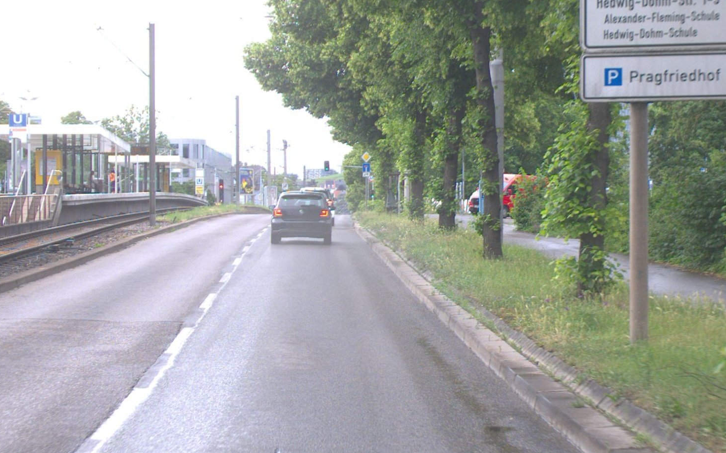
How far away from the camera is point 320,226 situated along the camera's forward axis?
4519cm

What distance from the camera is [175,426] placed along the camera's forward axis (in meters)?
12.2

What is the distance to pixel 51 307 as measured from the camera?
73.8 feet

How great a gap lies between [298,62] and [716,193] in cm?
4410

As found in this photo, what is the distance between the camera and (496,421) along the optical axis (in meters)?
12.8

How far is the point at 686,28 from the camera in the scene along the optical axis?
15.4m

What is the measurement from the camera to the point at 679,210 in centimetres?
3556

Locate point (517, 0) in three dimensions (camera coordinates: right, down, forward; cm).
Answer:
(280, -407, 3063)

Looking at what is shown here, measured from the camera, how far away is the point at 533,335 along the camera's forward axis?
1732 centimetres

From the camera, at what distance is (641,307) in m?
19.7

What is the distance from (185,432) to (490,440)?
2147mm

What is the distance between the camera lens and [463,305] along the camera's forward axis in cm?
2224

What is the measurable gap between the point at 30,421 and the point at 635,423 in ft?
14.1

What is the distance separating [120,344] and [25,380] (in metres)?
3.42

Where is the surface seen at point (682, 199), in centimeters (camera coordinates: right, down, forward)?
(613, -52, 3246)

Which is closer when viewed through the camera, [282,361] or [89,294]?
[282,361]

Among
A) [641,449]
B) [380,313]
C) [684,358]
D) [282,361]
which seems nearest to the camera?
[641,449]

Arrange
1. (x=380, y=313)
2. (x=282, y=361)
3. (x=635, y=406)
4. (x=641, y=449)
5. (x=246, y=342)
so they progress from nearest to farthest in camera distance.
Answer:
(x=641, y=449) → (x=635, y=406) → (x=282, y=361) → (x=246, y=342) → (x=380, y=313)

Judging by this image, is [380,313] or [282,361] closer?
[282,361]

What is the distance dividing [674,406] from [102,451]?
3.63 meters

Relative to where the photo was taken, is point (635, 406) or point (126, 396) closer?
point (635, 406)

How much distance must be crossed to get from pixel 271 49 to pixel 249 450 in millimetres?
62455

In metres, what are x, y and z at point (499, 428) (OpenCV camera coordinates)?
(1.00, 1.46, 12.36)
